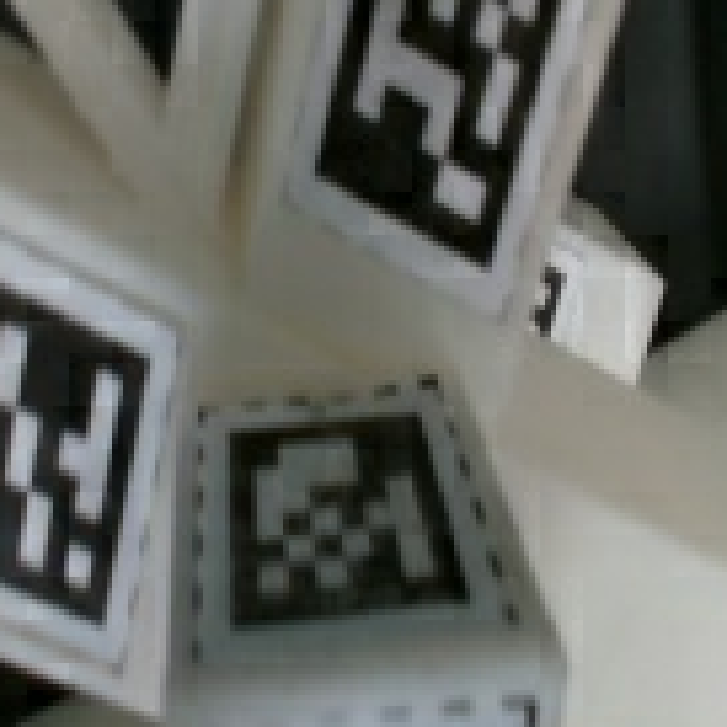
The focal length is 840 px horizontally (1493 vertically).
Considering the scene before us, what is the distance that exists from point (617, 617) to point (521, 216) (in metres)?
0.032

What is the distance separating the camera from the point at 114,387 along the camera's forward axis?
87 mm

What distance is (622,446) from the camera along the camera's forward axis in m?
0.112

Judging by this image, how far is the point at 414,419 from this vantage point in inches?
3.22

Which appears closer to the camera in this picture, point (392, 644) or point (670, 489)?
point (392, 644)

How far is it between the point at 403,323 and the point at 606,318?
9.3 centimetres

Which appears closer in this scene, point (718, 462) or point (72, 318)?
point (72, 318)

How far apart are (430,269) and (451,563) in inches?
1.06

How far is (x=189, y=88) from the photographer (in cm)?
8.8

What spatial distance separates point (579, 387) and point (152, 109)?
61 mm

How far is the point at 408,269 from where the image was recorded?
3.58 inches

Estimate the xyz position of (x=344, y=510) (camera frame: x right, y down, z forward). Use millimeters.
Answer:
(-2, 7, 73)

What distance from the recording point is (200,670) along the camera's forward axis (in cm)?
6.1

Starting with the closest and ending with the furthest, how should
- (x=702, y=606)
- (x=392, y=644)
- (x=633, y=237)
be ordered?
(x=392, y=644) < (x=702, y=606) < (x=633, y=237)

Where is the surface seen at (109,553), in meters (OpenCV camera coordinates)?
(-0.028, 0.012, 0.091)

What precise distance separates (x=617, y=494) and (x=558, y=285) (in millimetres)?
72

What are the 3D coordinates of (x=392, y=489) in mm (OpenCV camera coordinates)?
(3, 6, 75)

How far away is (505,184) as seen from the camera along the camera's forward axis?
9.1cm

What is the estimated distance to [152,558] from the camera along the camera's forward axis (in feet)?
0.299

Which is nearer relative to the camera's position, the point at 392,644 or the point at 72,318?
the point at 392,644

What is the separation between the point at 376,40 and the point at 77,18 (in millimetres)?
31

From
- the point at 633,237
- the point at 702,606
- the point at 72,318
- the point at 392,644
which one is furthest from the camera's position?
the point at 633,237

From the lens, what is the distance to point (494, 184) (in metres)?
0.090
